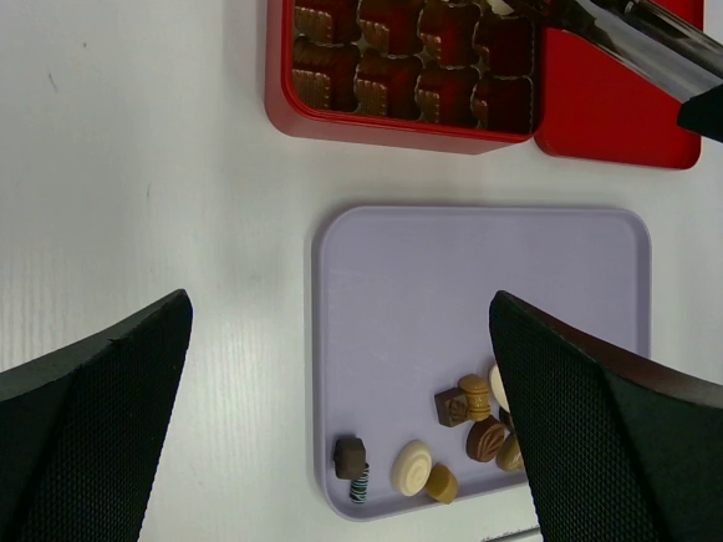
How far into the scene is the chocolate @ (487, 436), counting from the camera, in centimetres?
36.8 cm
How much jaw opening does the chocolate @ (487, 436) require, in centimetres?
2.5 cm
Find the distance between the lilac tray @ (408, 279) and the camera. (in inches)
14.2 in
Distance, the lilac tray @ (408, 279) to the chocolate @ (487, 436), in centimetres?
13.4 cm
